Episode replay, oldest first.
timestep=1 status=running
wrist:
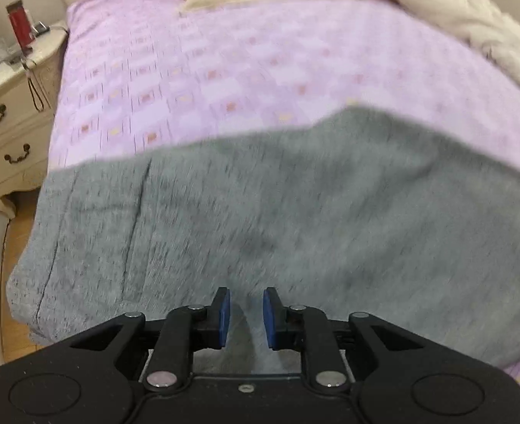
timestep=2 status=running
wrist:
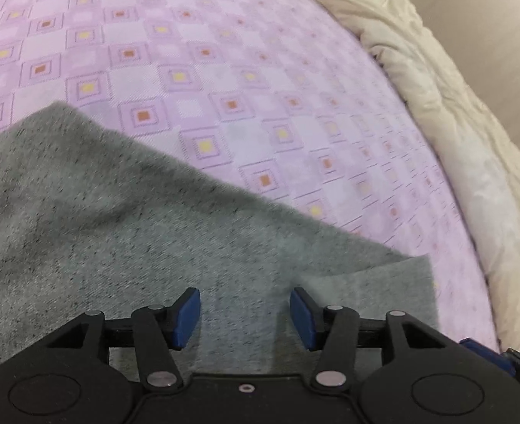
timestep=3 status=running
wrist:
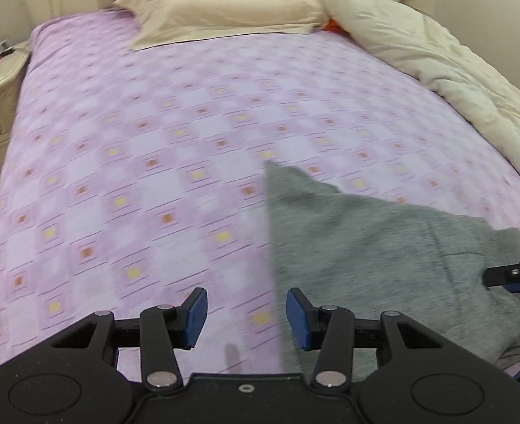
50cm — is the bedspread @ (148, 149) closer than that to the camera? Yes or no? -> yes
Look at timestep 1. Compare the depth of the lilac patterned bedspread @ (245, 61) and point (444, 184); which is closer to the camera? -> point (444, 184)
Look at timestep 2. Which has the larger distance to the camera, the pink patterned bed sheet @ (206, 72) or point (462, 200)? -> point (462, 200)
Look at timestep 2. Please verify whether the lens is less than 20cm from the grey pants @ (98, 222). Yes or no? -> yes
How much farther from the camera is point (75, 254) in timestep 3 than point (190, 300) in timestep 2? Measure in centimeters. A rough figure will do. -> 11
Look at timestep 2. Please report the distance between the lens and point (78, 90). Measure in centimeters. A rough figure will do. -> 18
